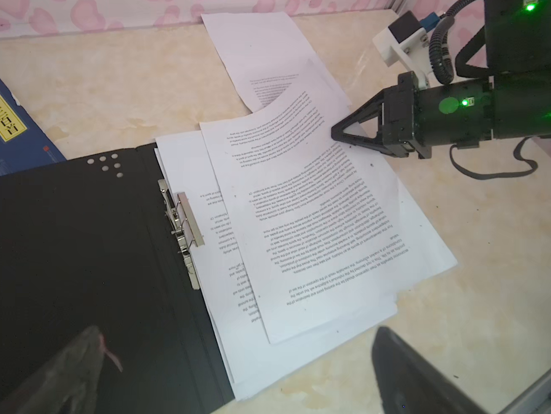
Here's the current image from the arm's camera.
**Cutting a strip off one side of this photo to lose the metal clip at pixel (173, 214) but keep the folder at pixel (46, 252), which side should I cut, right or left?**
right

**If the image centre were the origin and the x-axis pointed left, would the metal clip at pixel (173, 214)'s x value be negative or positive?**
positive

